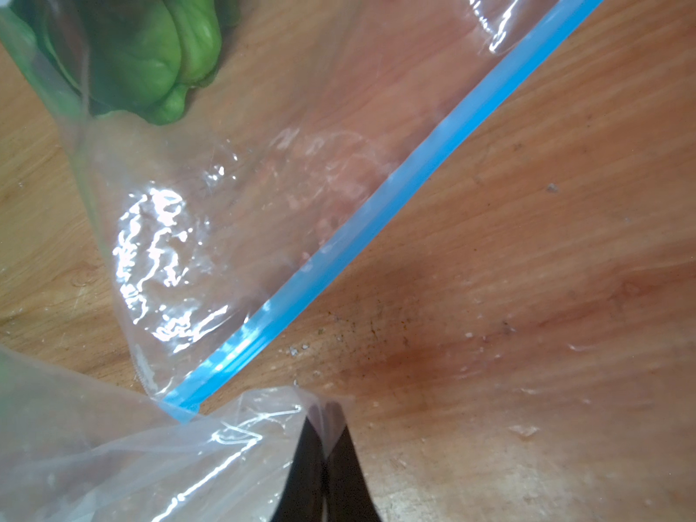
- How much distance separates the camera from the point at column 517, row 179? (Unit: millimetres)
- 130 millimetres
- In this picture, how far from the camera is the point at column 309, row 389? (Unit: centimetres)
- 14 centimetres
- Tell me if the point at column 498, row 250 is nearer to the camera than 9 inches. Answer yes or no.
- Yes
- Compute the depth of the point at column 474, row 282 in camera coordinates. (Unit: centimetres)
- 13 centimetres
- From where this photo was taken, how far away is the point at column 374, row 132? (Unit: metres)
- 0.15 metres
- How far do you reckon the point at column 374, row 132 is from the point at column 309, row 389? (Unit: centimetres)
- 12 centimetres
